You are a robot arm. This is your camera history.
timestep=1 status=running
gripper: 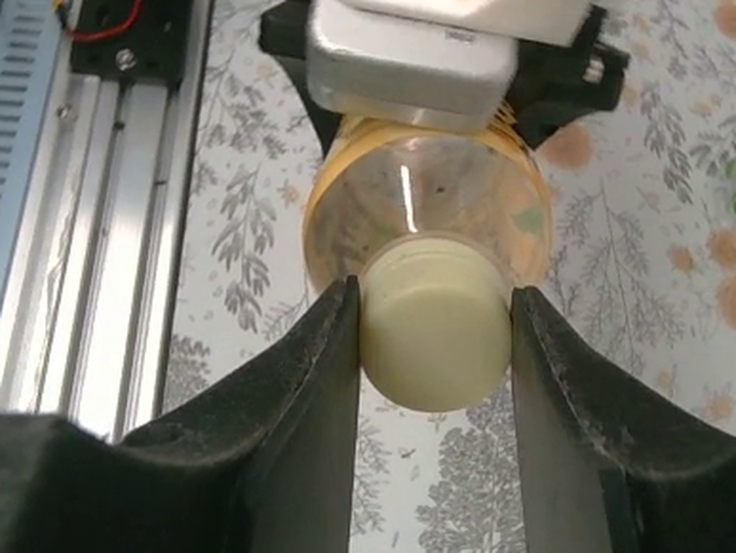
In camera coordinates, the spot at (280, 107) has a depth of 51.1 cm.
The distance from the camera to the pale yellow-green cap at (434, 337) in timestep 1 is 14.1 cm.
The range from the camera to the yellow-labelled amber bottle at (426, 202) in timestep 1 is 16.7 cm.
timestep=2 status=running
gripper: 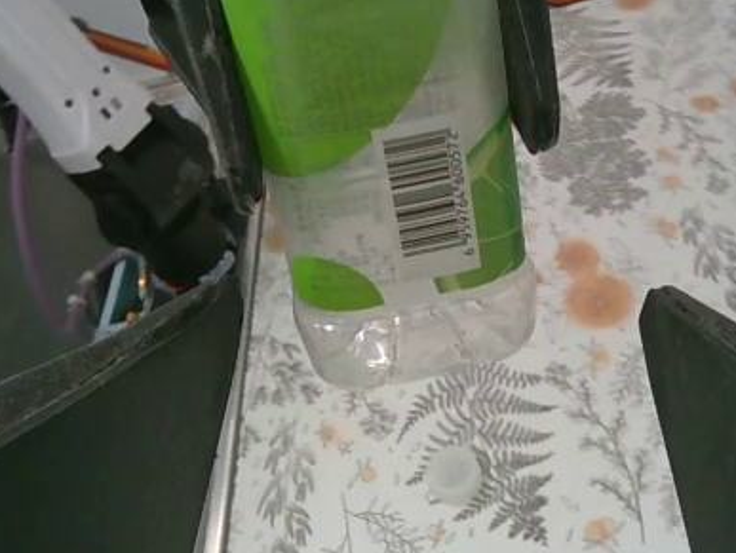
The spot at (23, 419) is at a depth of 8.5 cm.
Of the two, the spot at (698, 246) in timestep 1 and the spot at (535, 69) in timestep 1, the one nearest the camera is the spot at (535, 69) in timestep 1.
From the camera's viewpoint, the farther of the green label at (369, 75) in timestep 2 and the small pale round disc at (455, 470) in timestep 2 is the small pale round disc.
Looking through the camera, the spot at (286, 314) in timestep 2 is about 58.0 cm away.
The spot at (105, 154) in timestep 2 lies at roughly 50.5 cm from the camera.
